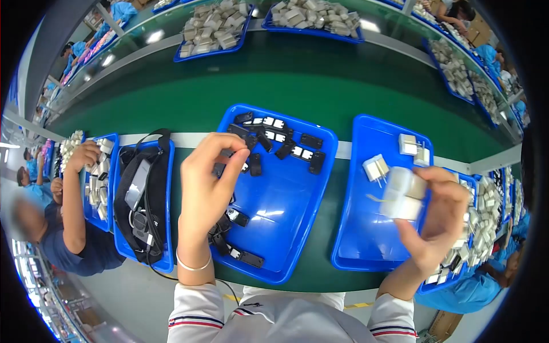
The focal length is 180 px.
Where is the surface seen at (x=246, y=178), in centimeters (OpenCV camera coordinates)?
(-4.3, 2.0, 36.0)

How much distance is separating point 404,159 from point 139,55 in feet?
4.308

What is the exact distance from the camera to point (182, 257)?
0.223 meters

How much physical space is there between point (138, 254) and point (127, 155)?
10.93 inches

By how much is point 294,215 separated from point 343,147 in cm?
17.9

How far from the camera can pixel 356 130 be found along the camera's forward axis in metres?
0.329

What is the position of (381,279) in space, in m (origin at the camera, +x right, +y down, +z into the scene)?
(0.247, 0.239, 0.261)

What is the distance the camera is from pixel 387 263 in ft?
0.878

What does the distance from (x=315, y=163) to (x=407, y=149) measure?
0.228 m

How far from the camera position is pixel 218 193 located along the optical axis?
179mm

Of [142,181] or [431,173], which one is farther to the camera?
[142,181]

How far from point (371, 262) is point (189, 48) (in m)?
0.771

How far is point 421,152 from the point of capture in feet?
0.990

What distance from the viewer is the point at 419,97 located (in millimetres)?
864

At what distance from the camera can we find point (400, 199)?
124 millimetres

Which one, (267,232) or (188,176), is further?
(267,232)

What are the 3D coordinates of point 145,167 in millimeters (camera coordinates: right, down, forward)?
(-292, -2, 347)

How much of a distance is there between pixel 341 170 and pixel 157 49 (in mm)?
1036

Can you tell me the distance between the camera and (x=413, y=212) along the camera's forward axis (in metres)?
0.124

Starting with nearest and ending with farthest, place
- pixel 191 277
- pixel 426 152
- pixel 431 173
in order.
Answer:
pixel 431 173 → pixel 191 277 → pixel 426 152

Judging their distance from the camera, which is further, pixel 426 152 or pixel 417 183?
pixel 426 152

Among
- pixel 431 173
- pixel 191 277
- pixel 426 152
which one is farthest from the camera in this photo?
pixel 426 152

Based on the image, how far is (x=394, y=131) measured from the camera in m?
0.332
